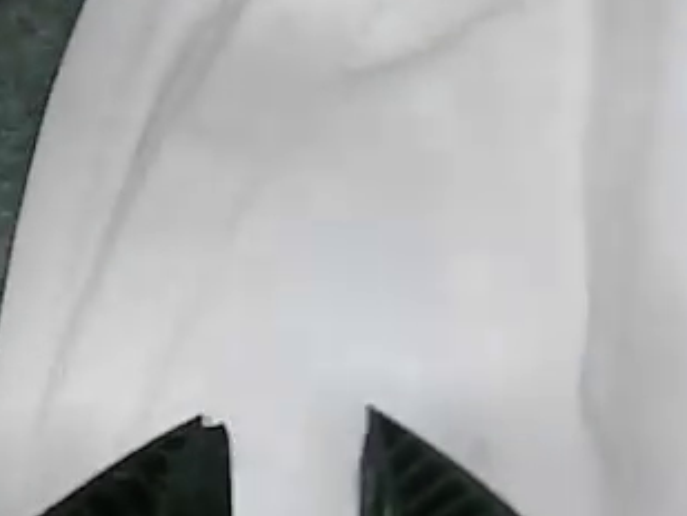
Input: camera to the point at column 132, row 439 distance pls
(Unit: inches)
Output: 7 in
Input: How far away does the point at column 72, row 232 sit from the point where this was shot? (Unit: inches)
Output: 7 in
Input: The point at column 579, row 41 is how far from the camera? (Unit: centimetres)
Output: 16 cm
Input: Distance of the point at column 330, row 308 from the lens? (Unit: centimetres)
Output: 18 cm
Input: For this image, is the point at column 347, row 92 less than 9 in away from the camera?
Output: Yes
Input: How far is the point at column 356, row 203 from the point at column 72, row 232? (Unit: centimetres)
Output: 5 cm
